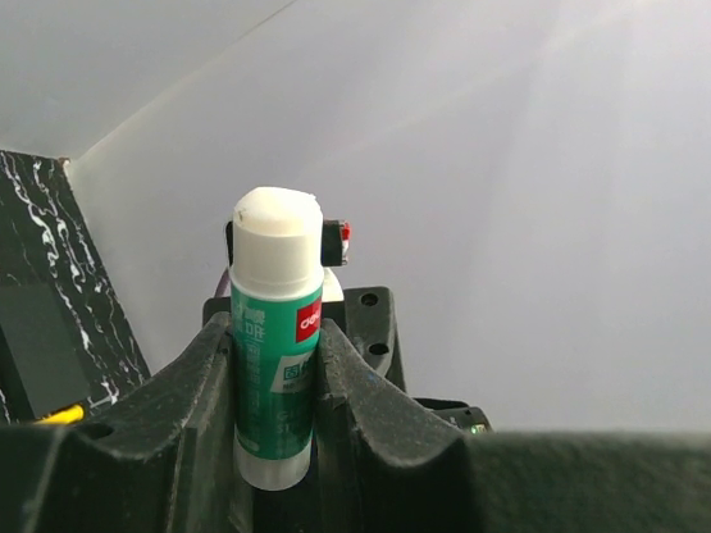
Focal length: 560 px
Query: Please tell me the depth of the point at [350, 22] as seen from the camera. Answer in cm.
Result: 79.4 cm
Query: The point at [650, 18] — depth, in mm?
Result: 706 mm
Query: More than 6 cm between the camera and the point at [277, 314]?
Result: yes
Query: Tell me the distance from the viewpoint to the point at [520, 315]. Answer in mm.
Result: 753 mm
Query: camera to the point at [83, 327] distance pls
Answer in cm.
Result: 74.5 cm
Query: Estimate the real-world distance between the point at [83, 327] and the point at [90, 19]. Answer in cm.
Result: 40.8 cm
